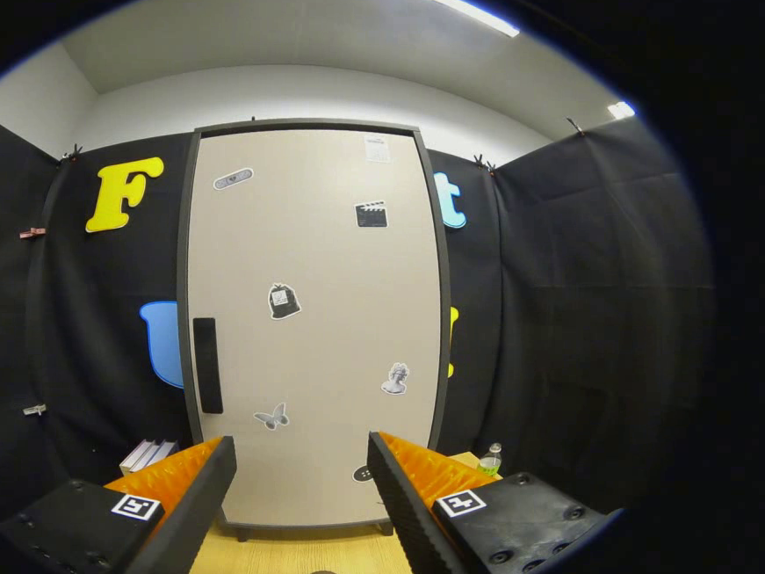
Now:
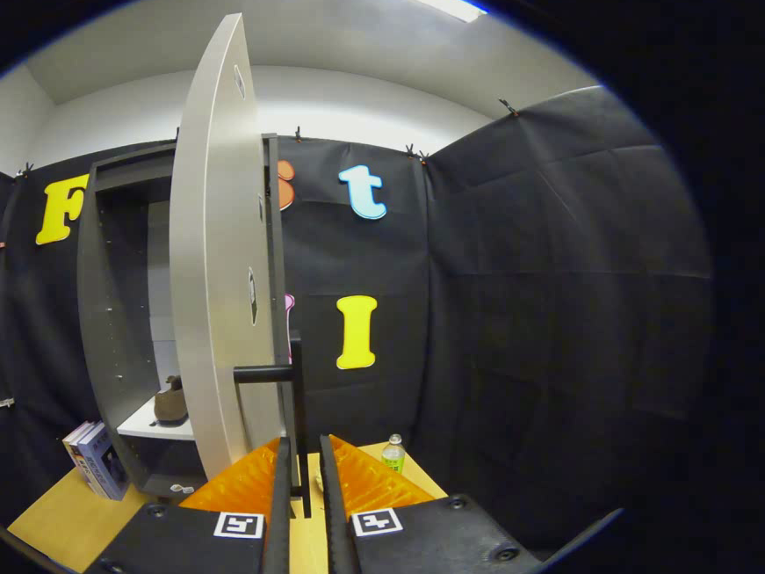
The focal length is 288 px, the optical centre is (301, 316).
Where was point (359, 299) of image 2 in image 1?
hidden
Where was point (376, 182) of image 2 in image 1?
[455, 191]
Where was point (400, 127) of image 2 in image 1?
[459, 135]
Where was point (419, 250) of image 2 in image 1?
[493, 262]
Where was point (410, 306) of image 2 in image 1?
[485, 317]
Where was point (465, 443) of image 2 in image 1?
[529, 451]
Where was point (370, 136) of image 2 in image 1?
[439, 144]
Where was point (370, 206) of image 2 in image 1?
[452, 214]
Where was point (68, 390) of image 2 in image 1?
[115, 398]
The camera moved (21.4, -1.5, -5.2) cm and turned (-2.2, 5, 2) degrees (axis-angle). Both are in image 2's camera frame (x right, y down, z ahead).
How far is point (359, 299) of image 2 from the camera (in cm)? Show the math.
In image 1: hidden, so can't triangulate
Depth by eye ~ 106.1 cm
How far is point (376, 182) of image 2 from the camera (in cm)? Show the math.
In image 1: (455, 191)
Lens distortion: too large to triangulate
Depth by eye ~ 102.2 cm
